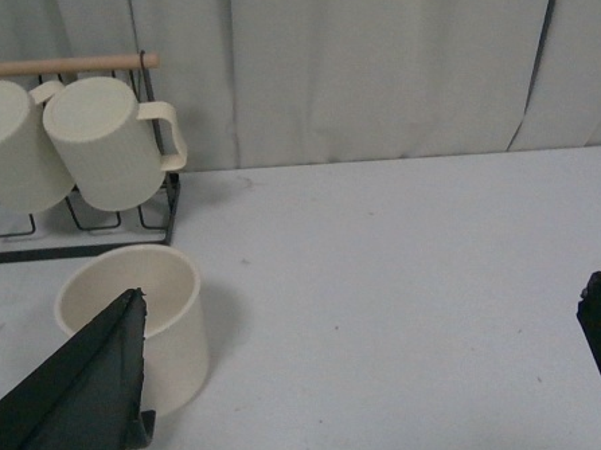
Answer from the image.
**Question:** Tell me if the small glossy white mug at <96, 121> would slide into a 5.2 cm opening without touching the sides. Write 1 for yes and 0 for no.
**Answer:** 0

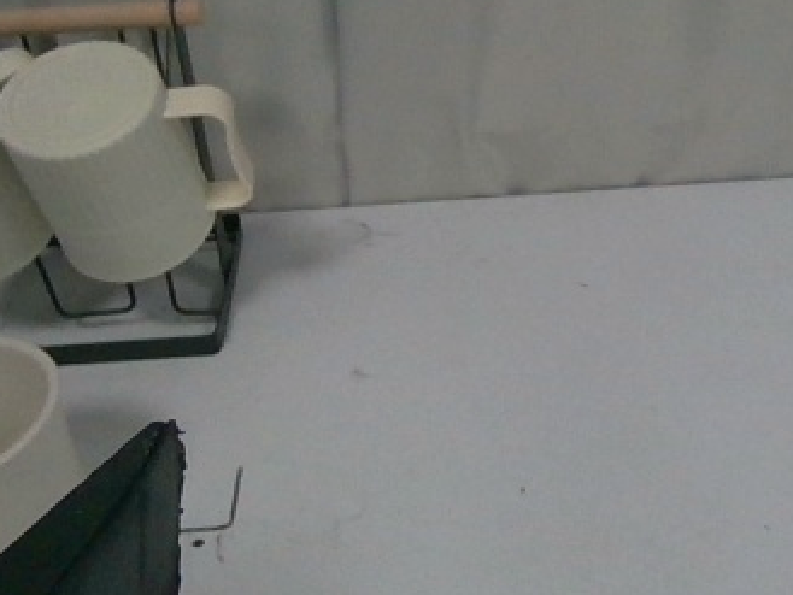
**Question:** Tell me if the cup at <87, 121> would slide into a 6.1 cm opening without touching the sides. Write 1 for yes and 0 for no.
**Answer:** 0

